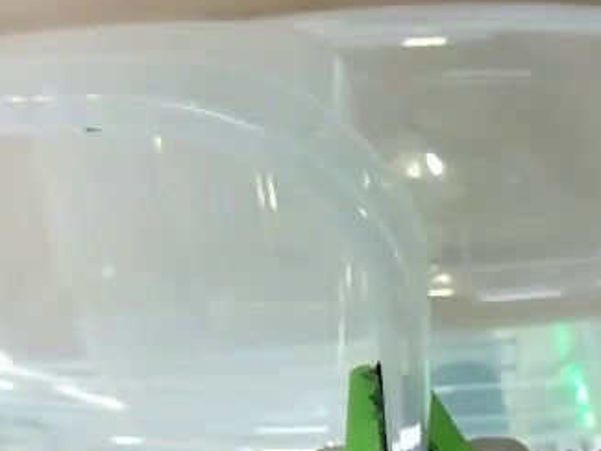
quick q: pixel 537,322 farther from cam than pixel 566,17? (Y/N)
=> Y
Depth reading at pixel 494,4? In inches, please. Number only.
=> 12
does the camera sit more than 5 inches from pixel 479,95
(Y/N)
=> Y
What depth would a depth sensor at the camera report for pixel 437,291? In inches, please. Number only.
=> 15
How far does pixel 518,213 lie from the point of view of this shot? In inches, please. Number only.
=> 14
